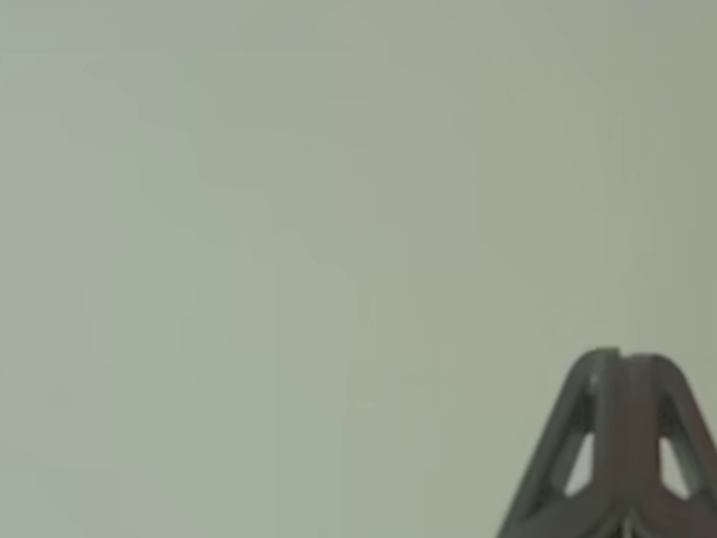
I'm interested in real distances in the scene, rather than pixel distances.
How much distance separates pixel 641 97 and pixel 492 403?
27.3 centimetres

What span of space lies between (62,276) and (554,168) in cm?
36.1

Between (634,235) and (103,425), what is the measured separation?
439 mm

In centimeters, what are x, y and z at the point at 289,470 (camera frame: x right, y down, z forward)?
(-5.3, 16.6, 78.1)

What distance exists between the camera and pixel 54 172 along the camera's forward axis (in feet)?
2.270

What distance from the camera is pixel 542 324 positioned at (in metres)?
0.701

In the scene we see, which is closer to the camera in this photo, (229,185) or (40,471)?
(229,185)

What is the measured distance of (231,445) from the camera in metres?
0.776

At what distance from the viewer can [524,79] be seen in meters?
0.625

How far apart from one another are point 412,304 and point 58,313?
256 mm

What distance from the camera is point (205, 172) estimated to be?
2.237ft

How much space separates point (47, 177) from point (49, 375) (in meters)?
0.159

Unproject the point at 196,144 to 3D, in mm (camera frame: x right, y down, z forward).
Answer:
(-106, -84, 673)

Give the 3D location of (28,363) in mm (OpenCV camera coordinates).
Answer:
(-239, 73, 759)

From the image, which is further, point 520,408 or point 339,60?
point 520,408

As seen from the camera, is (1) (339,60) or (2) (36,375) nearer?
(1) (339,60)

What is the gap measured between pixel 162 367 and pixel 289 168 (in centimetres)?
19.2

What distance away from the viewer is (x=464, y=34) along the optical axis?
619 millimetres

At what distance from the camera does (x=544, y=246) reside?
26.53 inches

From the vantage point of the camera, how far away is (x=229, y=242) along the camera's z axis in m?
0.701

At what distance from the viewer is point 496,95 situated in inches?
24.90
